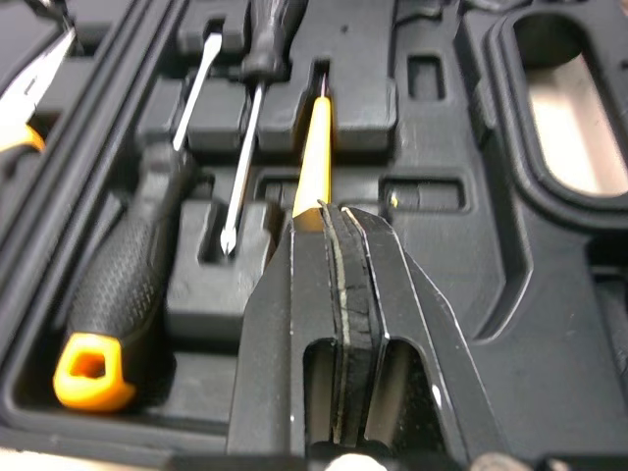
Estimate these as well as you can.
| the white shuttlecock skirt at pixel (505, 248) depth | white shuttlecock skirt not visible |
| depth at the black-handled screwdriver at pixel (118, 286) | 4.1 in |
